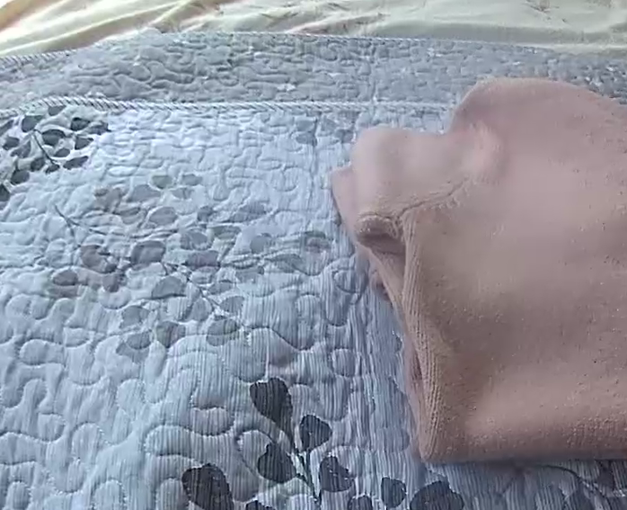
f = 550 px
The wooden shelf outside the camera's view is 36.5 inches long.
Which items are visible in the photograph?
The photograph shows a folded pink cloth item, a grey quilted cover with a leaf pattern, and a pale yellow fabric at the top.

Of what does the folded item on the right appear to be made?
It appears to be made of a soft, fuzzy fabric.

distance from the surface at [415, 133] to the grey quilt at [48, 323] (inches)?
~11.9 inches

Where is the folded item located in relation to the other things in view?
The folded pink item is lying on top of the grey leaf-patterned quilt.

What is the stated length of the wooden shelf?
The wooden shelf is stated to be 36.5 inches long.

